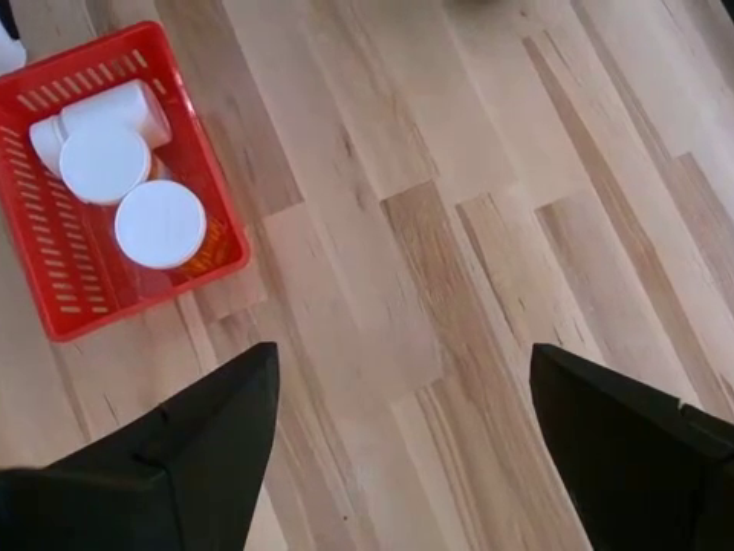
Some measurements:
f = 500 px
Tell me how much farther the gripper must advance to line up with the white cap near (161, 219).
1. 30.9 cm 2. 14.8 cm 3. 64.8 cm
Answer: 2.
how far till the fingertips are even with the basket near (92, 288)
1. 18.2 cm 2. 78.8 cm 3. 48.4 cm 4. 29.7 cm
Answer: 1.
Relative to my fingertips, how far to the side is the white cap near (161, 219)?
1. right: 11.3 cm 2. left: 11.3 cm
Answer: 2.
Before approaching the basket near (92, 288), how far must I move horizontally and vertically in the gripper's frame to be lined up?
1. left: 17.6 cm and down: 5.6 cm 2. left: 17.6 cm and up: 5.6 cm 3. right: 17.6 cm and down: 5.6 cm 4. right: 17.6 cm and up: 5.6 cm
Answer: 1.
